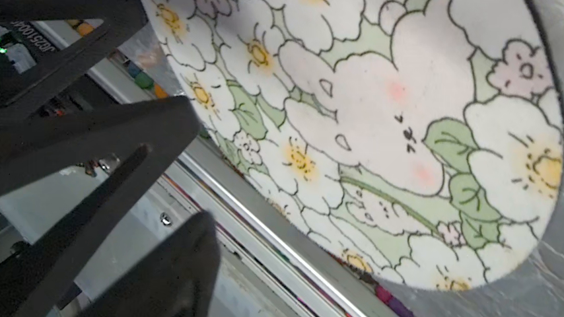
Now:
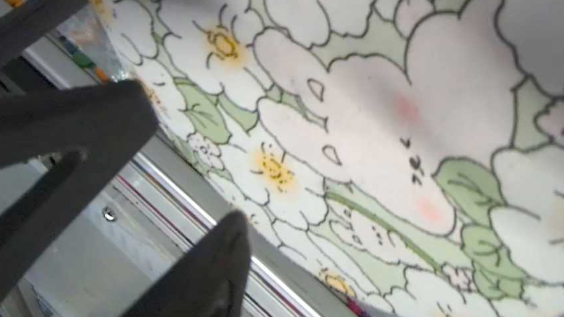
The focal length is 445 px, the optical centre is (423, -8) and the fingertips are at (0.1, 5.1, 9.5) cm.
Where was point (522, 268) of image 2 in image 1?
[496, 208]
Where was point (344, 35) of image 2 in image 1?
[343, 40]
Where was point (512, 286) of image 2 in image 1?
[491, 230]
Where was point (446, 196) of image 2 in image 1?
[435, 156]
